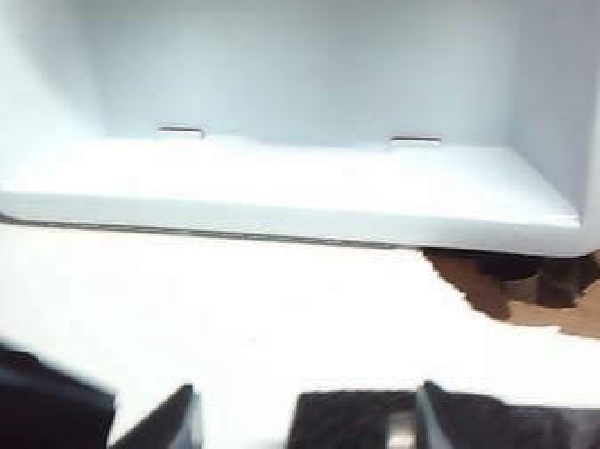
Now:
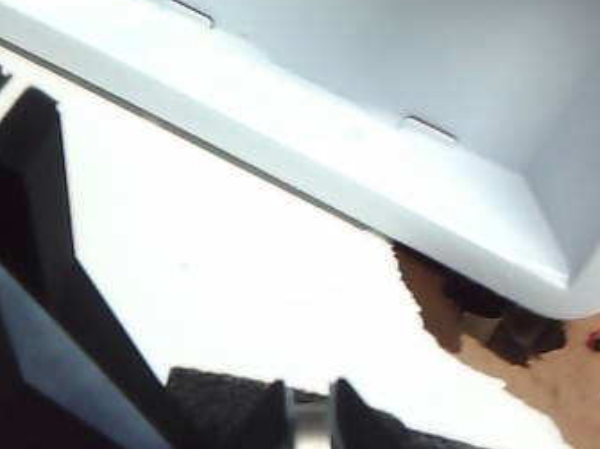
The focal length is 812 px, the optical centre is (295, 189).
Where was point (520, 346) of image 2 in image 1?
[563, 290]
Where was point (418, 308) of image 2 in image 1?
[462, 294]
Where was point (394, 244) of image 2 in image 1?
[423, 249]
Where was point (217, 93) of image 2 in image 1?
[227, 187]
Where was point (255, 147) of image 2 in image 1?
[275, 218]
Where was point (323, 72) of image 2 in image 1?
[306, 133]
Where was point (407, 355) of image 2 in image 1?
[464, 335]
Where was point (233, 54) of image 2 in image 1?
[229, 149]
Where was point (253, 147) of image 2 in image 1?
[273, 218]
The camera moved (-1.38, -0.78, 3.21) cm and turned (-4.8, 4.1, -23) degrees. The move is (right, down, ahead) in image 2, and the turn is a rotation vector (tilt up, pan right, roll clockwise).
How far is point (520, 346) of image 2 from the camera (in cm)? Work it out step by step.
In image 1: (563, 290)
Lens distortion: small
Without the rotation = (563, 290) rotated by (4.8, -4.1, 23) degrees = (453, 304)
Shift in x = 453 - 520 = -67 px
Pixels from centre = 453 - 295 = 158 px
Depth = (focal length * move right - pixels from centre * move ahead) / shift = (812 * (-1.38) - 158 * 3.21) / (-67) = (-1120.56 - 507.18) / (-67) = -1627.74 / (-67) = 24.3 cm
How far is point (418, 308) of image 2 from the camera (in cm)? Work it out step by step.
In image 1: (462, 294)
Lens distortion: small
Without the rotation = (462, 294) rotated by (4.8, -4.1, 23) degrees = (363, 271)
Shift in x = 363 - 418 = -55 px
Pixels from centre = 363 - 295 = 68 px
Depth = (focal length * move right - pixels from centre * move ahead) / shift = (812 * (-1.38) - 68 * 3.21) / (-55) = (-1120.56 - 218.28) / (-55) = -1338.84 / (-55) = 24.3 cm
